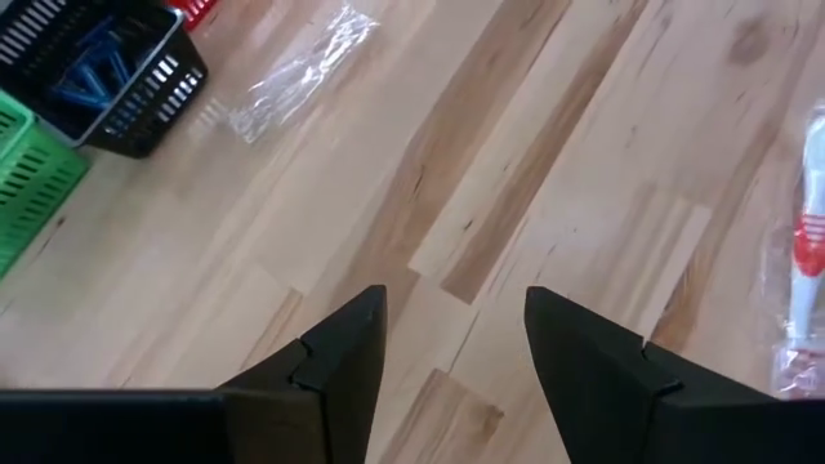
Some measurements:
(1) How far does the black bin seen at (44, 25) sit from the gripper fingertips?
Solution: approximately 0.423 metres
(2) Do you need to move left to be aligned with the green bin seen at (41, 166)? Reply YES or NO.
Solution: YES
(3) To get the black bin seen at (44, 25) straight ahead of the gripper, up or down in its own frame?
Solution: up
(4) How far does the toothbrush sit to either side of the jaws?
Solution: right by 0.186 metres
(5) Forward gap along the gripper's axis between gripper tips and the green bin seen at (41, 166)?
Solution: approximately 0.190 metres
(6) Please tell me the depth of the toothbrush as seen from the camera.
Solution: approximately 0.211 metres
